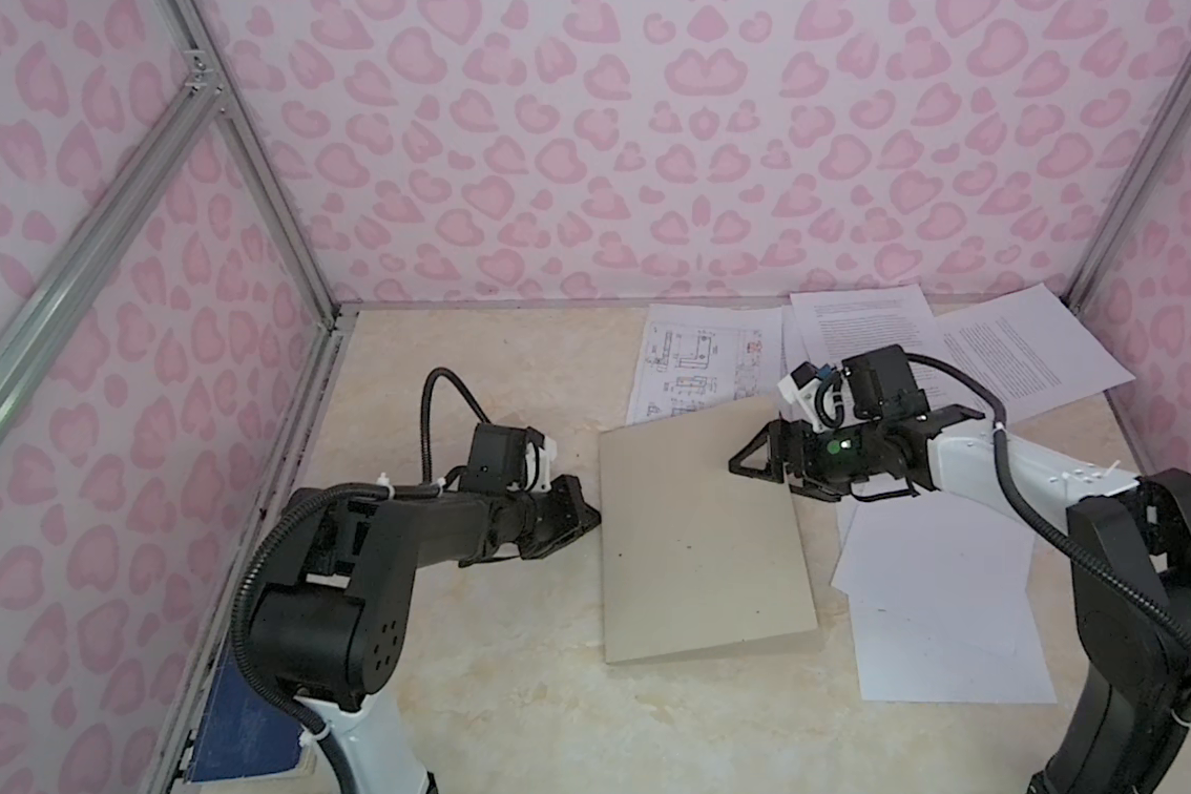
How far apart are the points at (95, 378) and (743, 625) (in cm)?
73.2
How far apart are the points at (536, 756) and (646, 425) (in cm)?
43.8
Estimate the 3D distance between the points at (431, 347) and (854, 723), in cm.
77.9
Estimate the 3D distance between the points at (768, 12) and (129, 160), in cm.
72.3
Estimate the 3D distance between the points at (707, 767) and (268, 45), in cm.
96.4
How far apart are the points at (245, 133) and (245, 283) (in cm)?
19.7
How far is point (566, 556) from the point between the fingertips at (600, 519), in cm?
7.0
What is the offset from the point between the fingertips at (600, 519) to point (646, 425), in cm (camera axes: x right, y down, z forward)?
5.6, -11.0, 10.2
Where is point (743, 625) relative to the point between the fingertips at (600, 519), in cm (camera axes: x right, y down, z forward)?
17.1, 10.6, -8.6
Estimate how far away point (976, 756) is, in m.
0.817
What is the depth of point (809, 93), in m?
1.005
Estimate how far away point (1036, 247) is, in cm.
119.3
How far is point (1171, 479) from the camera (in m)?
0.530
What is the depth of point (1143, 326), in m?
1.116
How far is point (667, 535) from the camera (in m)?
0.970
